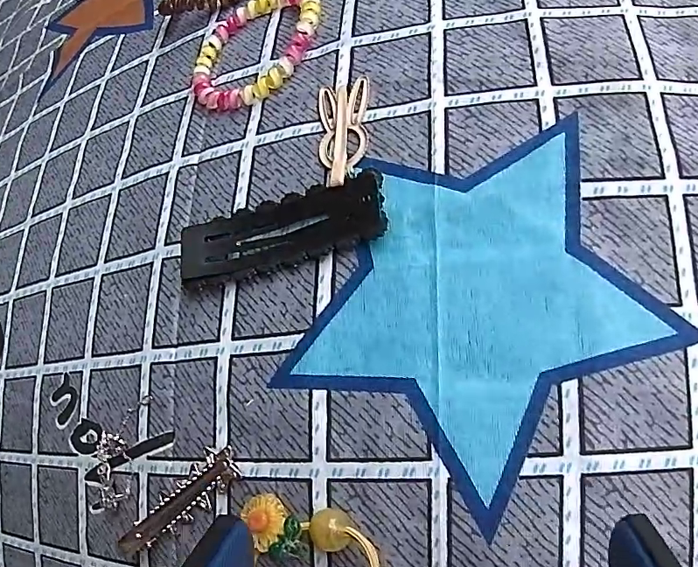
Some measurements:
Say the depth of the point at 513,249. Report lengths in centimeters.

16.5 cm.

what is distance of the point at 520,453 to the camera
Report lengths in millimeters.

145 mm.

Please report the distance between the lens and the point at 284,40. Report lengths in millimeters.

236 mm.

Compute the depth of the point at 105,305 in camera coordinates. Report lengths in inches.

8.9 in.

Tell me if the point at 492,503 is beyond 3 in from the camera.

Yes.

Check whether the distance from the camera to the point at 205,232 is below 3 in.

No.

